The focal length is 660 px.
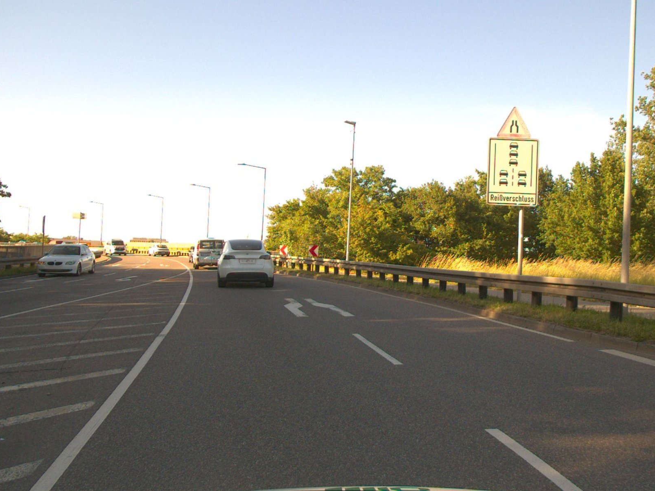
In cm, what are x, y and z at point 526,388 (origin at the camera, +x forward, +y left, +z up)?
(696, -211, -145)

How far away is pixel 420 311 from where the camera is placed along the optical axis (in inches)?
598

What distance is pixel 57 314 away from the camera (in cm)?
1429

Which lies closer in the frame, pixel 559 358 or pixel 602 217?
pixel 559 358

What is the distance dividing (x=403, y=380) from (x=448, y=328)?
473cm

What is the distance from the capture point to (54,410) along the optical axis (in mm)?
6211

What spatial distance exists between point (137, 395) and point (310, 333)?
497 cm

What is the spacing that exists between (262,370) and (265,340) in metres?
2.50

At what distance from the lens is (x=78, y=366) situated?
27.6 feet

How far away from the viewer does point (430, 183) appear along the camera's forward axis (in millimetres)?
58603

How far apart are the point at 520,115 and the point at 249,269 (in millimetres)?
10103

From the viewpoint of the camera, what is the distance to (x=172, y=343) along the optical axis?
1031 cm

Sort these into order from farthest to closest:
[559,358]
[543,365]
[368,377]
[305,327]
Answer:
[305,327] → [559,358] → [543,365] → [368,377]

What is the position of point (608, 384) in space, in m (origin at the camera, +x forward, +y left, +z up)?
(7.17, -3.07, -1.44)

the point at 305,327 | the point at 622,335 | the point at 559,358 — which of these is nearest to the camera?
the point at 559,358

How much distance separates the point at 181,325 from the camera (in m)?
12.5

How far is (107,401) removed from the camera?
258 inches

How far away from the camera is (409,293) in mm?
19541

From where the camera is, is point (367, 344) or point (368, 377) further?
point (367, 344)

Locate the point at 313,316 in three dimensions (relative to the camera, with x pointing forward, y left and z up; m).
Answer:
(14.03, 0.30, -1.44)

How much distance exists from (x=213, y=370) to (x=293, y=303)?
9.23 m

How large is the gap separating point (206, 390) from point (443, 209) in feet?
169
